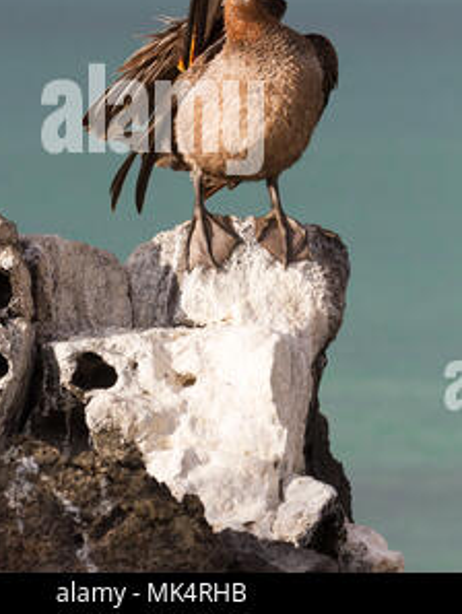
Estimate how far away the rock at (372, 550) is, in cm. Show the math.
Edge pixels: (340, 556), (403, 556)
Actual size ≈ 23.2 cm
Size in the image = 403 - 340 = 63 px
Focal length ≈ 3830 px
Depth = focal length × actual size / size in the image = 3830 × 23.2 / 63 = 1410.4 cm
